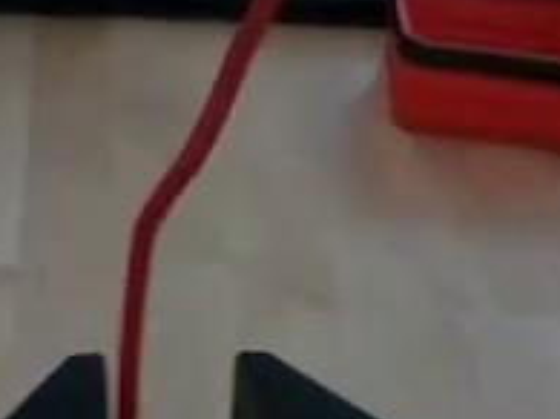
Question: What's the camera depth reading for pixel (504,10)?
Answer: 552 mm

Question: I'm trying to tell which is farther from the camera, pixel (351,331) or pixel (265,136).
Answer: pixel (265,136)

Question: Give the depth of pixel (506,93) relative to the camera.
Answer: 475 mm

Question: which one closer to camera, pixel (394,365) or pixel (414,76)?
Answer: pixel (394,365)

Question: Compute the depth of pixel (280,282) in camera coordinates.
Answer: 382 mm

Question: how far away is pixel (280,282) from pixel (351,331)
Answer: 35 mm

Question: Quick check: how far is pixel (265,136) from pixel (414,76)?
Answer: 76 mm

